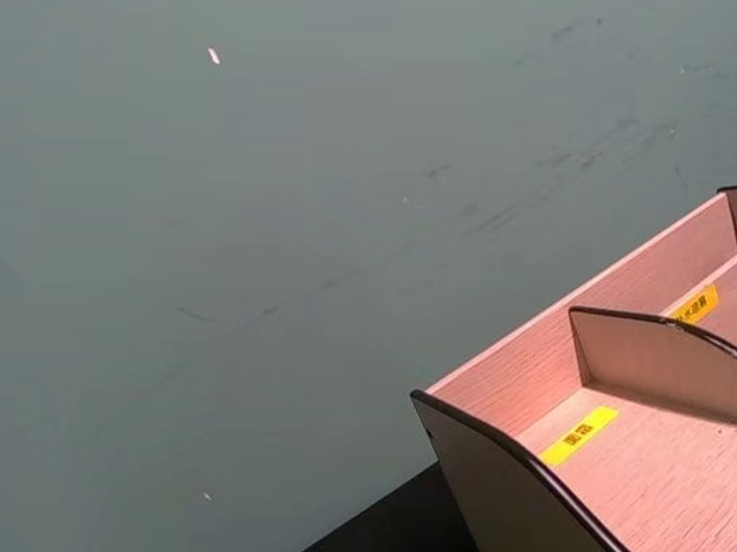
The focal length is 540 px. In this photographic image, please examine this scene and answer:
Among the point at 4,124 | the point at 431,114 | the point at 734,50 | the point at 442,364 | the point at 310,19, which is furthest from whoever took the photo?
the point at 734,50

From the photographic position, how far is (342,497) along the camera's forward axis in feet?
1.45

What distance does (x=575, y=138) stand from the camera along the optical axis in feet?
1.52

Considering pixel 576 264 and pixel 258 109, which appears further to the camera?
pixel 576 264

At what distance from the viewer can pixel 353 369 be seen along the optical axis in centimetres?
43.0

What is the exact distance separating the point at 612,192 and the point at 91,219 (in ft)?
1.39

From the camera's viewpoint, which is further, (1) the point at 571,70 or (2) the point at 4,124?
(1) the point at 571,70

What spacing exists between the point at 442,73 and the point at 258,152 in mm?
156

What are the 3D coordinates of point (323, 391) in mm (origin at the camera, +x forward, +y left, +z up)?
(425, 35, -90)

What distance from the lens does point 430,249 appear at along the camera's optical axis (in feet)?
1.43

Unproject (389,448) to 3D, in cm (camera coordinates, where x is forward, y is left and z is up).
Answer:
(44.9, -1.8, -14.2)

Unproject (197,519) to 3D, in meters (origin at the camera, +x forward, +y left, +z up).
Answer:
(0.410, 0.126, -0.181)

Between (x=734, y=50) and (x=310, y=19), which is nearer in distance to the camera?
(x=310, y=19)

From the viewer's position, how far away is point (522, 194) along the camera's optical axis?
1.492 feet

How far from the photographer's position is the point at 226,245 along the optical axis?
387 mm

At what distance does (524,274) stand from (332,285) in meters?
0.17

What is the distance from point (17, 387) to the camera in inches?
14.19

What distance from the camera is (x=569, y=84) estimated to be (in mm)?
453

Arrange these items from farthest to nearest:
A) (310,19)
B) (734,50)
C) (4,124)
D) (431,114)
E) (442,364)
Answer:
(734,50)
(442,364)
(431,114)
(310,19)
(4,124)

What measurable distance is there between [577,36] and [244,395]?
0.40m

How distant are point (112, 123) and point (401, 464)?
335mm

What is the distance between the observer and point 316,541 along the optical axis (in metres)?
0.44
